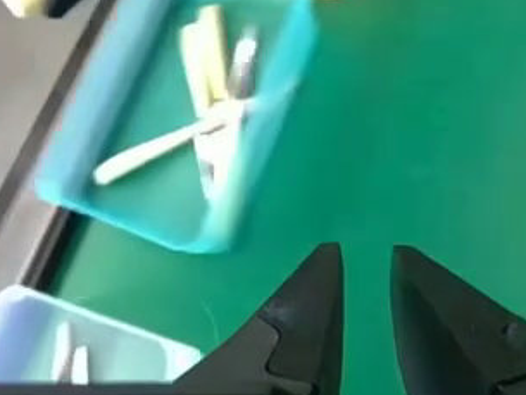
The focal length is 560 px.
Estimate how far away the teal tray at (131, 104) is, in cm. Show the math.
Actual span: about 19.6 cm
Edges: (92, 54), (278, 133)
Apparent span = sqrt((278 - 92)^2 + (133 - 54)^2) = 202 px
Distance = focal length * actual span / apparent span = 560 * 19.6 / 202 = 54.3 cm
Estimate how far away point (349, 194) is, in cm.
47.0
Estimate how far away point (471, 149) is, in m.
0.45
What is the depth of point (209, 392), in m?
0.04
